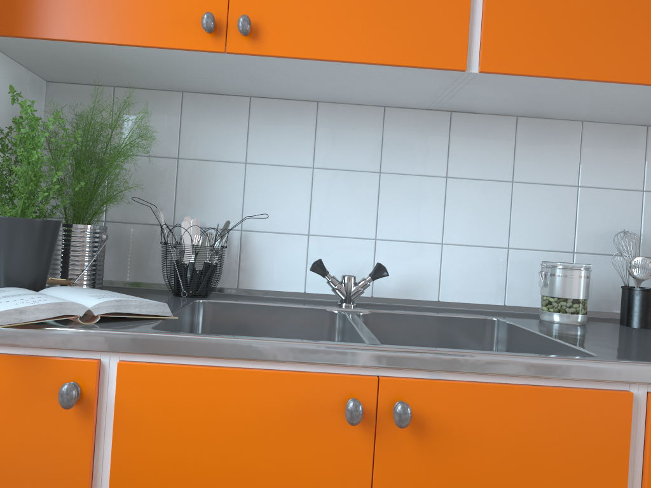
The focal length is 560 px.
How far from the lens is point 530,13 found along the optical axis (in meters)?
1.22

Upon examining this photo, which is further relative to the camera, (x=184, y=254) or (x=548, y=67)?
(x=184, y=254)

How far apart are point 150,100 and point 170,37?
385mm

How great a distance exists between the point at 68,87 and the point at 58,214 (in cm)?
35

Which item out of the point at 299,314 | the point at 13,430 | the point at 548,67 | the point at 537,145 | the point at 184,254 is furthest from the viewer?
the point at 537,145

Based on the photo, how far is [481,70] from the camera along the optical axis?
3.98ft

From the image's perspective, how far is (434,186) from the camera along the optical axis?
1571 millimetres

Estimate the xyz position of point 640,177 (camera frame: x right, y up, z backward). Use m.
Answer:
(0.94, 0.17, -1.59)

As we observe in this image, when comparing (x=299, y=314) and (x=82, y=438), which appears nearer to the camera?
(x=82, y=438)

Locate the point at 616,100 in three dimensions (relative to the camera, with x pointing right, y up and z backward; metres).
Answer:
(0.74, 0.33, -1.36)

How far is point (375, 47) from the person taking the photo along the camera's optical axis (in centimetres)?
121

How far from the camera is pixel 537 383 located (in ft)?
2.99

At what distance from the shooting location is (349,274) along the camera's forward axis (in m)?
1.56

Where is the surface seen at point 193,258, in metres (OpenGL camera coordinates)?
(-0.30, -0.06, -1.47)

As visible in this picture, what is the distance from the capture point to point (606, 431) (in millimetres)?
902

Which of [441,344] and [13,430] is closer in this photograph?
[13,430]

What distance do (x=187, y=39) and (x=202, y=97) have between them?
14.2 inches

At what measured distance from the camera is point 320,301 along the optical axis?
1.51 meters

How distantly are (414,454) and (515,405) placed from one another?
178 millimetres

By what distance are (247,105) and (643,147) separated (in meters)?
1.12

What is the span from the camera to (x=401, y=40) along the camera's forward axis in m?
1.21

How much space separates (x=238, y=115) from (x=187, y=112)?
14 cm

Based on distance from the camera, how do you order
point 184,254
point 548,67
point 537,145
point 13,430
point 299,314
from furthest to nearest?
point 537,145 > point 184,254 > point 299,314 > point 548,67 > point 13,430
